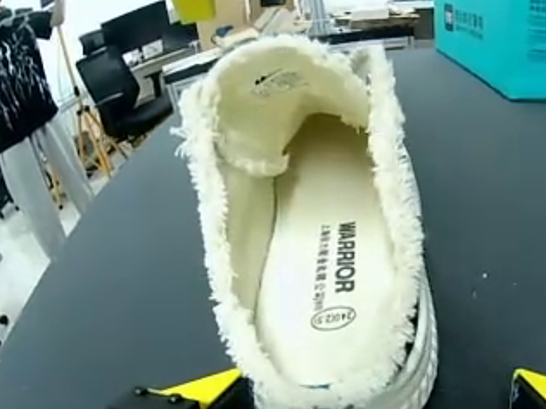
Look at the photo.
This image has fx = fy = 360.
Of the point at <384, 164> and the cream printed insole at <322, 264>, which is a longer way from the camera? The cream printed insole at <322, 264> is further.
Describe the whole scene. A single cream shoe with a frayed fabric rim rests on a dark tabletop, its opening showing an insole printed with dark lettering. A teal box stands at the upper right, and parts of a yellow-and-black gripper show along the bottom. Behind the table is a bright office-like room with a black chair, a monitor and cluttered desks.
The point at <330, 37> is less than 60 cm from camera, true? No.
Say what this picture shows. A cream shoe with frayed edges and a printed insole sits on a dark grey table, with yellow-and-black gripper parts at the bottom edge of the view.
